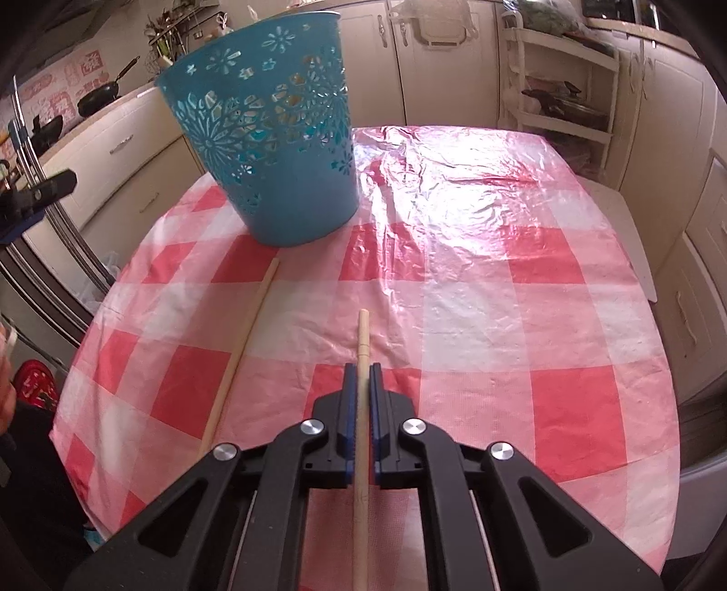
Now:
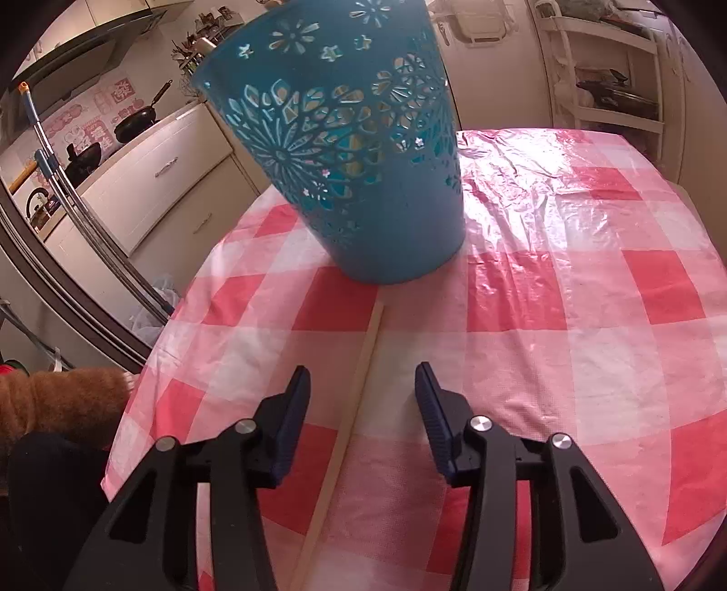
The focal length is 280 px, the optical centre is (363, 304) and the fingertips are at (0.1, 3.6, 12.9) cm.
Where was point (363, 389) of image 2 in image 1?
[254, 323]
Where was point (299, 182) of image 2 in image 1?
[220, 163]
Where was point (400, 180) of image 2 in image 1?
[290, 163]
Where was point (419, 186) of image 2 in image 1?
[307, 167]
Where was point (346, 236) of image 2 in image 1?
[252, 206]
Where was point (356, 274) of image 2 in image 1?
[263, 239]
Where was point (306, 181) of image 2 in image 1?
[225, 163]
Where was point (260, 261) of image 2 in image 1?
[193, 232]
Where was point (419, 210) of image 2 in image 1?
[307, 186]
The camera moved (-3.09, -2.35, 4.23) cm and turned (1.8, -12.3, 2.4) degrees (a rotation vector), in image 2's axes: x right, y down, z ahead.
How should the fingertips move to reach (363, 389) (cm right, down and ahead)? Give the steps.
In image 1: (254, 323)
Lens distortion: small
Without the rotation = (254, 323) rotated by (-1.8, 12.3, -2.4) degrees = (320, 334)
Disparity in y = 334 - 389 = -55 px
Pixels from centre = 334 - 304 = 30 px
Depth = (focal length * move down - pixels from centre * move ahead) / disparity = (280 * (-2.35) - 30 * 4.23) / (-55) = (-658 - 126.9) / (-55) = -784.9 / (-55) = 14.3 cm
Right of the camera ~ 0.0 cm
Down from the camera ~ 4.5 cm
From the fingertips = (right, down, depth) - fingertips = (0.0, 4.5, 14.3) - (0.1, 3.6, 12.9) = (-0.1, 0.9, 1.4) cm
Between the fingers? maybe
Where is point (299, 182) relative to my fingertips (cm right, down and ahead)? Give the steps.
In image 1: (220, 163)
Lens distortion: too large to triangulate
Depth by eye ~ 12.1 cm
Right of the camera ~ -3.0 cm
Down from the camera ~ -5.8 cm
From the fingertips = (right, down, depth) - fingertips = (-3.0, -5.8, 12.1) - (0.1, 3.6, 12.9) = (-3.1, -9.4, -0.8) cm
Between the fingers? no
